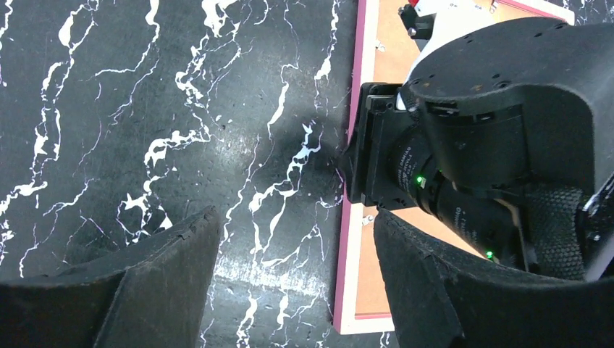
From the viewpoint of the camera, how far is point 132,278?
73mm

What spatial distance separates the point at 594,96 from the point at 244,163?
267mm

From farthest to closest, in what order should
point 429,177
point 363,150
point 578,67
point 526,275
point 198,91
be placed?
1. point 198,91
2. point 363,150
3. point 429,177
4. point 578,67
5. point 526,275

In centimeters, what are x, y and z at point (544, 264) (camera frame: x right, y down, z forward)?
(11.0, 4.0, 14.0)

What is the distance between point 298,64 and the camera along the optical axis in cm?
33.6

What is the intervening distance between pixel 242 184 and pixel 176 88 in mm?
111

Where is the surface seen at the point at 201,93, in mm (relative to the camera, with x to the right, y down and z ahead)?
(-97, -82, 305)

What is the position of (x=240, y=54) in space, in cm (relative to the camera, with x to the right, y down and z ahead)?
(-6.2, -12.4, 31.7)

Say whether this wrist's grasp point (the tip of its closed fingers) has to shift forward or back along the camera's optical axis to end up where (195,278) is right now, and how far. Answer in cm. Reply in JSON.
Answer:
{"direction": "back", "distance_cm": 3.4}

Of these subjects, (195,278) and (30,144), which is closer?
(195,278)

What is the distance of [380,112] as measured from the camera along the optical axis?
21.7 centimetres

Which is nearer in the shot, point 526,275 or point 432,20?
point 526,275

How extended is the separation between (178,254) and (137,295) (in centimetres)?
2.5

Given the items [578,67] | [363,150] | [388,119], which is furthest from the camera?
[363,150]

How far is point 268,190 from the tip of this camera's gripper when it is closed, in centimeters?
17.8

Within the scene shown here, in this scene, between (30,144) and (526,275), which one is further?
(30,144)

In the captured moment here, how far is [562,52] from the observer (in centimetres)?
10.9

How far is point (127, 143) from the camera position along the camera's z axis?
284 mm

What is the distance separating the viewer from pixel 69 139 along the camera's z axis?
0.885ft

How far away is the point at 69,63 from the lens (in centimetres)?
27.0

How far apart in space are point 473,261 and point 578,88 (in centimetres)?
6.7

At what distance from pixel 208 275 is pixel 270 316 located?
8.58 inches

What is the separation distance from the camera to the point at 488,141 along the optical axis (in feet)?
0.411

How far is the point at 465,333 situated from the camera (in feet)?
0.224

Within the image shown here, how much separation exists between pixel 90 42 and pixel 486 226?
0.338 m

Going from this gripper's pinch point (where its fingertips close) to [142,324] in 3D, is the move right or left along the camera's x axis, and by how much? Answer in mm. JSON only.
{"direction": "left", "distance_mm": 37}

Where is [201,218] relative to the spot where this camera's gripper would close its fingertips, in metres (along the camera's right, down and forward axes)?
(-0.038, -0.001, -0.024)
